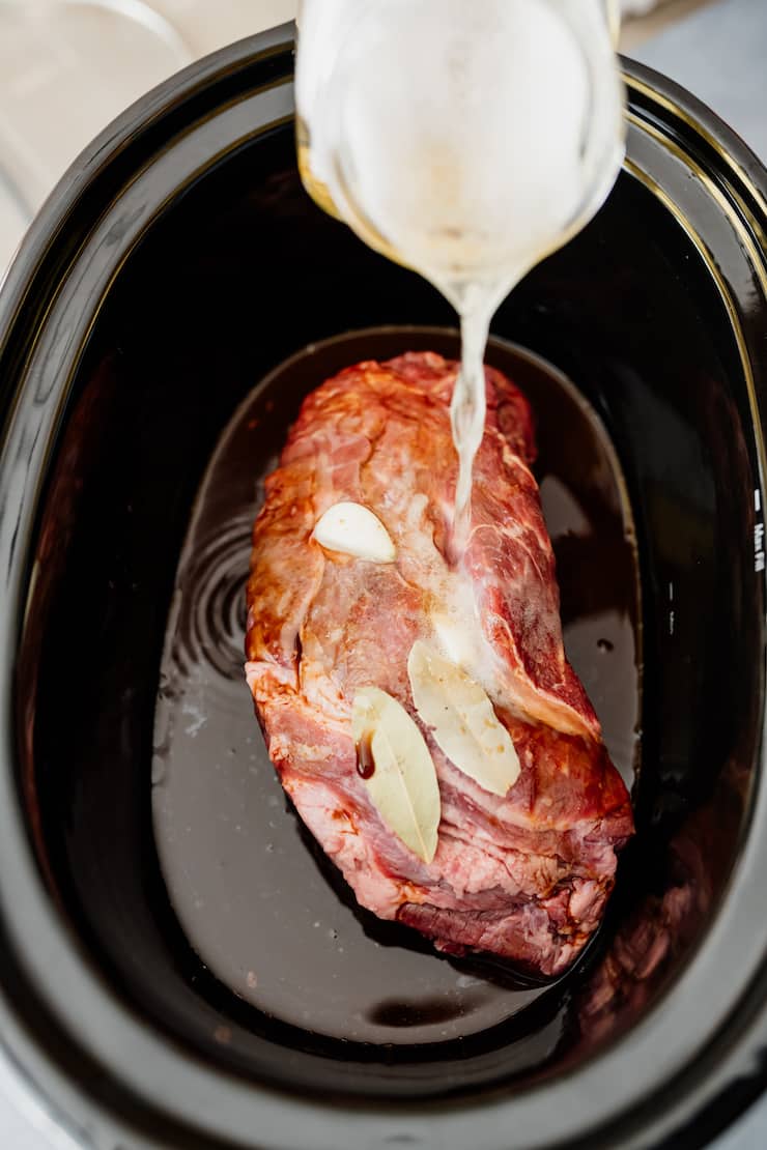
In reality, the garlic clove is 1.7 cm wide.
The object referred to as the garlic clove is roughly 2.8 cm long.
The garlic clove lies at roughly 52.4 cm from the camera.
